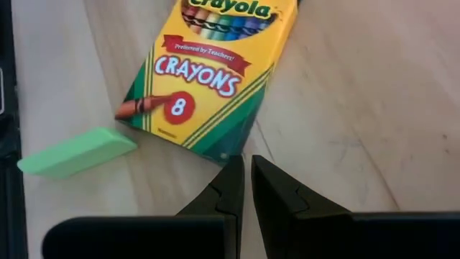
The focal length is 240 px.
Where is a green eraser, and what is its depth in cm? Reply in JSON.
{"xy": [98, 146], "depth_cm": 12.0}
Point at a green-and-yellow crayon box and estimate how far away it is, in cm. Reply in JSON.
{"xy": [192, 103], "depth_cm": 11.9}
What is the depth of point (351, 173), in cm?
10.8
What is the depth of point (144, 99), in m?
0.126
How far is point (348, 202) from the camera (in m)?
0.105
